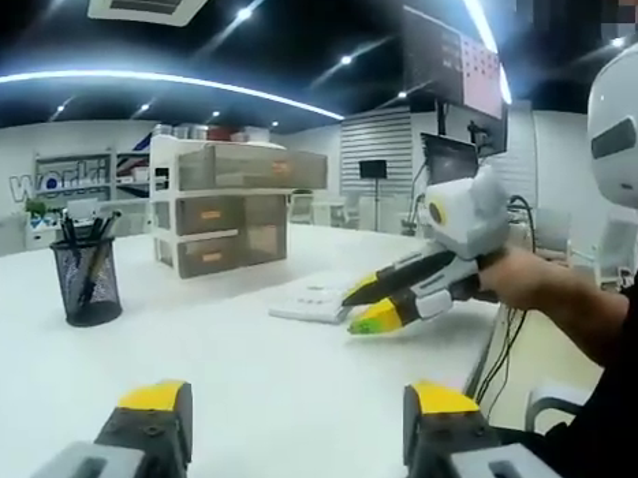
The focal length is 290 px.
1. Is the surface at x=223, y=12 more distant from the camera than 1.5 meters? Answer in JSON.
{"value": true}
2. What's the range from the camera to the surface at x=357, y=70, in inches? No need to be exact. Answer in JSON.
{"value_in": 147}
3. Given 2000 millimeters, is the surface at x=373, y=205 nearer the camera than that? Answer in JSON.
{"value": false}
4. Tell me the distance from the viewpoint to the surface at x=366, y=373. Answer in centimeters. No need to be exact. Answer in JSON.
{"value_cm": 21}
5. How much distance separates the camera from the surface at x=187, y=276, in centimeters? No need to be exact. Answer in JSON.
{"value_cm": 42}
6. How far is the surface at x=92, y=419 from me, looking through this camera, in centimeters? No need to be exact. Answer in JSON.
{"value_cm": 12}
